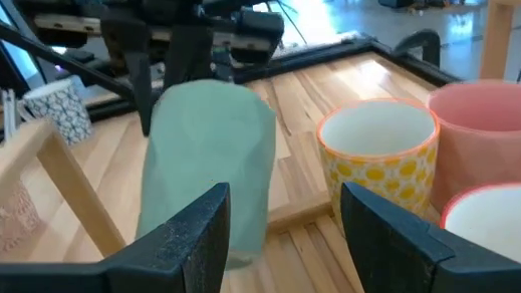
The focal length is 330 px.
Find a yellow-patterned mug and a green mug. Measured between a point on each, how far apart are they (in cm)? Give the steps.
Yellow-patterned mug: pixel (377, 162), depth ≈ 20.7 cm
Green mug: pixel (208, 166), depth ≈ 18.1 cm
Difference across the image ≈ 10.4 cm
Depth difference = 20.7 − 18.1 = 2.6 cm
Total distance = √(difference across the image² + depth difference²) = √(10.4² + 2.6²) = 10.7 cm
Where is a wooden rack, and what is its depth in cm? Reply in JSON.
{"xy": [60, 172], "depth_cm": 24.1}
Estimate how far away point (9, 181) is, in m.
0.17
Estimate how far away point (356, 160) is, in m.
0.21
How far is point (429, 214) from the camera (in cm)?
29.3
